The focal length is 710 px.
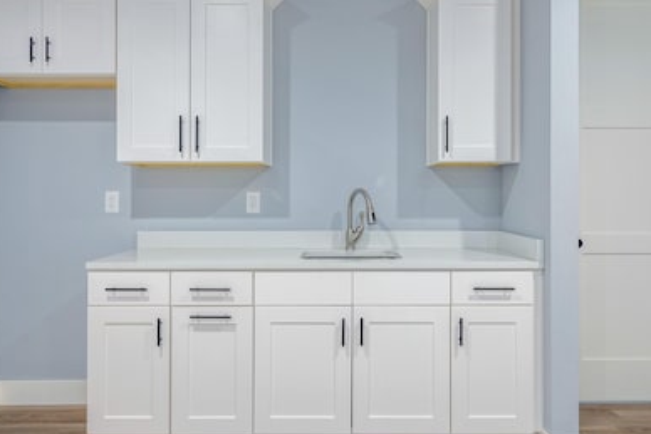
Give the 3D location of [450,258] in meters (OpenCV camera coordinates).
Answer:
(0.57, 0.19, 3.19)

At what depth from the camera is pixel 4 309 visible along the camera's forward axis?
3902 mm

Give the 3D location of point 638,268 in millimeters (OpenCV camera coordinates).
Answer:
(1694, 281, 3771)

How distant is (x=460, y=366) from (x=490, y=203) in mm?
1049

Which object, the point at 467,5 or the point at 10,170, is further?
the point at 10,170

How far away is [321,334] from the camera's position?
3.10m

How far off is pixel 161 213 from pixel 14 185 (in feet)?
2.62

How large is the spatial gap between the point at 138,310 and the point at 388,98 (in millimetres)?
1676

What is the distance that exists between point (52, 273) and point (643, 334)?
3191mm

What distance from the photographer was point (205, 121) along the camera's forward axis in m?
3.37

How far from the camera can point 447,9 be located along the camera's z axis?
10.7 feet

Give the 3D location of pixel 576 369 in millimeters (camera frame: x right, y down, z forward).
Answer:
(1041, 631, 2932)

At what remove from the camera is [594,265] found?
149 inches

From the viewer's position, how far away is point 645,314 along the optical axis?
3788 millimetres

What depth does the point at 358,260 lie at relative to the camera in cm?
321

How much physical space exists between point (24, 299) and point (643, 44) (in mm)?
3597

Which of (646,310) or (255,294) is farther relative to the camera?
(646,310)

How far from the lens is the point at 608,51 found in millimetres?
3706

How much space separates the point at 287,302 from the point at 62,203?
153 centimetres

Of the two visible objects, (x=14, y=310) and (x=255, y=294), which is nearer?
(x=255, y=294)

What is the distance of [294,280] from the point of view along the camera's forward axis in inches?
122
